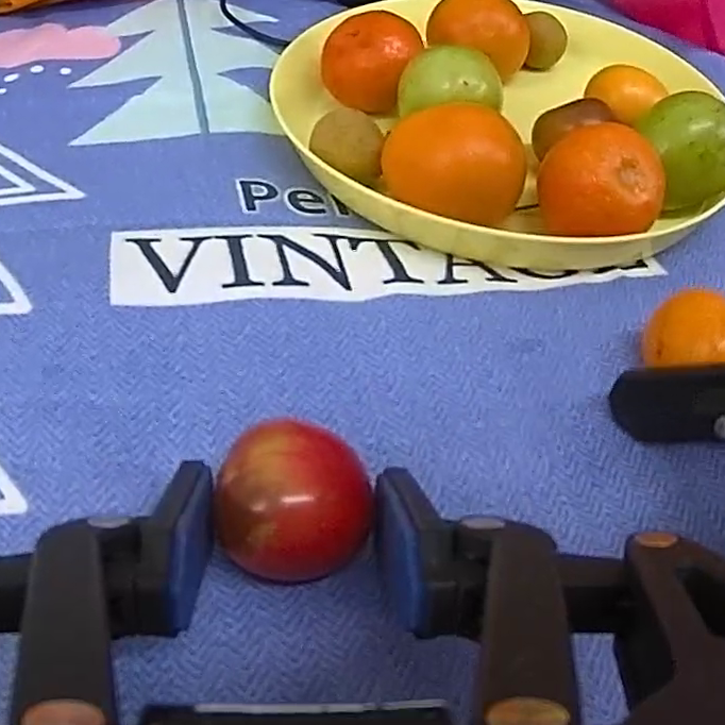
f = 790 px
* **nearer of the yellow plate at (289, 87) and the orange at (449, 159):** orange
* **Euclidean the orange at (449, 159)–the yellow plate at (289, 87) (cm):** 9.1
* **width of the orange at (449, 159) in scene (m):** 0.044
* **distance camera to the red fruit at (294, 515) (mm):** 137
